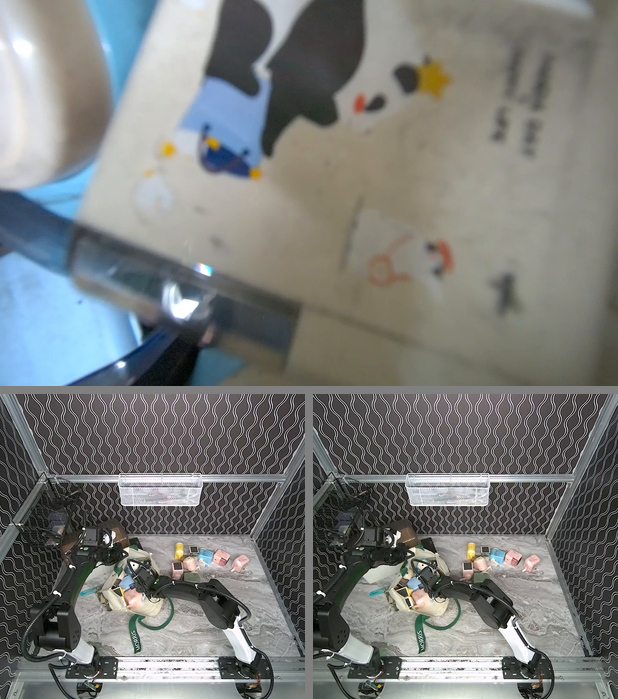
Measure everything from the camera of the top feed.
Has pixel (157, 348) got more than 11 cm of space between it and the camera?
No.
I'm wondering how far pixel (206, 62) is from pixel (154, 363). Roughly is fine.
I get 9 cm.
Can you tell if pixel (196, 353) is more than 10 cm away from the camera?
No.
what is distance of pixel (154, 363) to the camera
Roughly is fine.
Roughly 7 cm.
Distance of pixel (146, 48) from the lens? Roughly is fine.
6 cm or so.
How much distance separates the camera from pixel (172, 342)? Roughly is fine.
It's 7 cm away.
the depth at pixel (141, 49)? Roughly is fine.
That's 6 cm.
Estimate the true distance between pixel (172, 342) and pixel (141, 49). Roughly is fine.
Approximately 8 cm.
